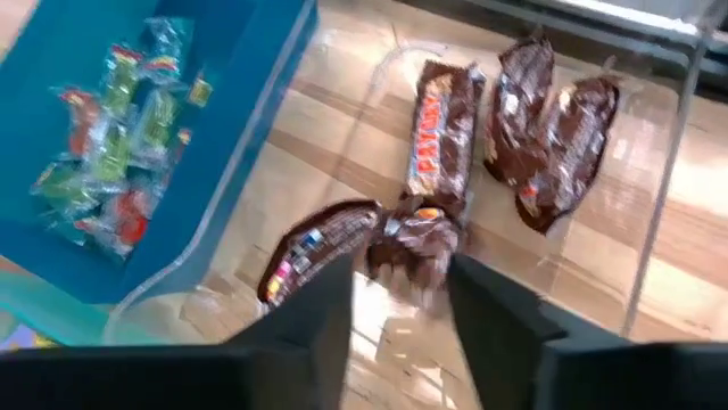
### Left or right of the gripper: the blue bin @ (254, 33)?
left

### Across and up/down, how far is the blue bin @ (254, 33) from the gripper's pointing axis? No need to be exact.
left by 3in; up by 3in

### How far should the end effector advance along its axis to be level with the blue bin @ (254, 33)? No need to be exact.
6in

